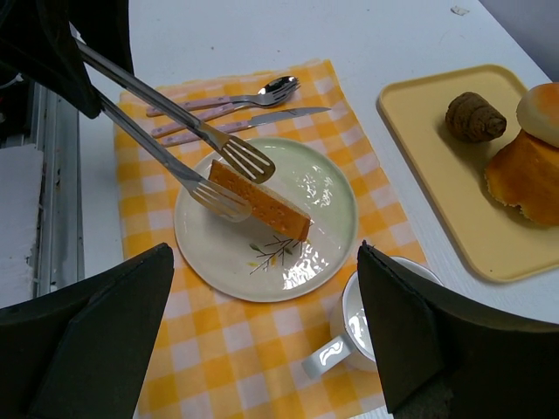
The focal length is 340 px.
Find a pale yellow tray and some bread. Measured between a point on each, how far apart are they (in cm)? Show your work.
Pale yellow tray: pixel (507, 248), depth ≈ 39.4 cm
Bread: pixel (272, 209), depth ≈ 33.3 cm
Gap across the image ≈ 27.6 cm
Depth gap = 39.4 - 33.3 = 6.1 cm
Distance = √(gap across the image² + depth gap²) = √(27.6² + 6.1²) = 28.3 cm
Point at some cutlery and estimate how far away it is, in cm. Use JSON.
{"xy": [173, 140], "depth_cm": 44.5}
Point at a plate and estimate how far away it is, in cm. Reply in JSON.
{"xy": [247, 261], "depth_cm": 37.3}
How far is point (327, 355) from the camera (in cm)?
24.6
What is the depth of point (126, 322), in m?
0.103
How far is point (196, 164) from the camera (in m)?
0.425
